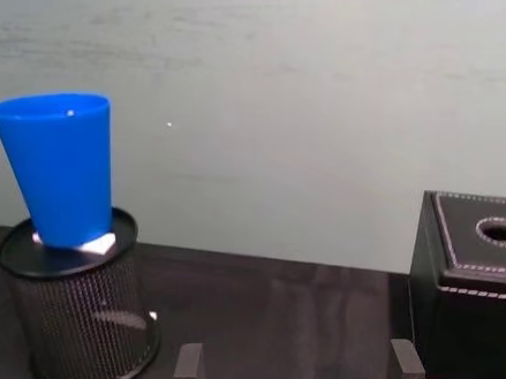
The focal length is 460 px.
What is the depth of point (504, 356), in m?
0.273
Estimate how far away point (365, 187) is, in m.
0.719
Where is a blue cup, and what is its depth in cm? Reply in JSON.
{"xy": [53, 136], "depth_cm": 23.3}
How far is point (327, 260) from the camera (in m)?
0.791
